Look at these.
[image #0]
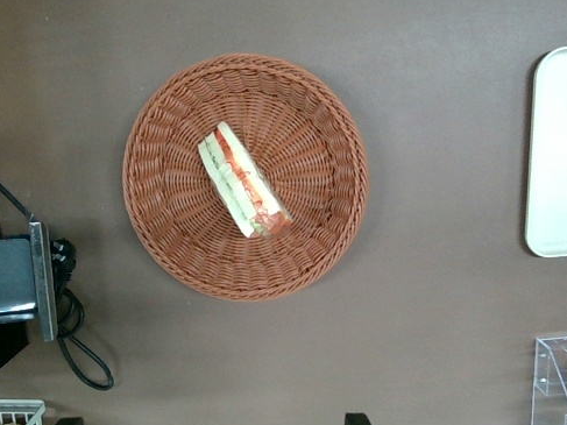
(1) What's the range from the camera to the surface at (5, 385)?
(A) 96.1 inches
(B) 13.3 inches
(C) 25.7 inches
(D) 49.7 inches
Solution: (C) 25.7 inches
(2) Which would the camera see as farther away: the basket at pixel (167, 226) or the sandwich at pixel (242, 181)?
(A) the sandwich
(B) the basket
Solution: (B) the basket
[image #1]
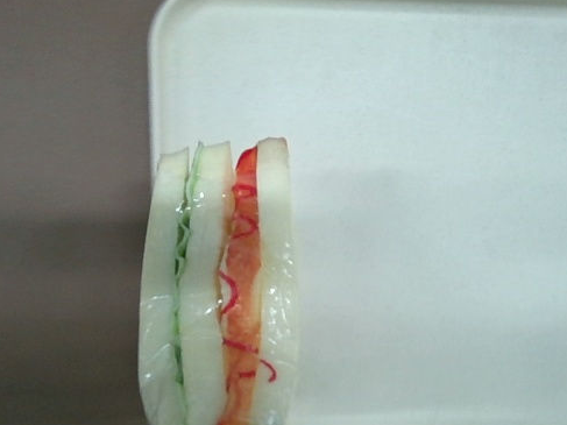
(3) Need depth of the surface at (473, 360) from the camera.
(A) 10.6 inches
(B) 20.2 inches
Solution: (A) 10.6 inches
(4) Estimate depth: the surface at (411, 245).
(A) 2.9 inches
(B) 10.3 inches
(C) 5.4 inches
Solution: (B) 10.3 inches
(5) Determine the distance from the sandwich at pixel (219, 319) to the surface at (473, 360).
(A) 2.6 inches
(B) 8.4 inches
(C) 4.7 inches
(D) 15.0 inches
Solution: (B) 8.4 inches
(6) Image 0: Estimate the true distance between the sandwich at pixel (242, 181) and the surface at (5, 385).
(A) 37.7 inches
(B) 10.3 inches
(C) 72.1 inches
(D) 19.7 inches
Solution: (D) 19.7 inches
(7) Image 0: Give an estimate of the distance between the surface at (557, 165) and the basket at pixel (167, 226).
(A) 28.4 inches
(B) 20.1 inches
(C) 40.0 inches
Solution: (B) 20.1 inches
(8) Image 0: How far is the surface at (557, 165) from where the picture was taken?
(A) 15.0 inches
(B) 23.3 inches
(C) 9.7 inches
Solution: (B) 23.3 inches
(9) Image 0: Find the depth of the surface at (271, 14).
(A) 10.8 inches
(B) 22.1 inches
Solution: (B) 22.1 inches
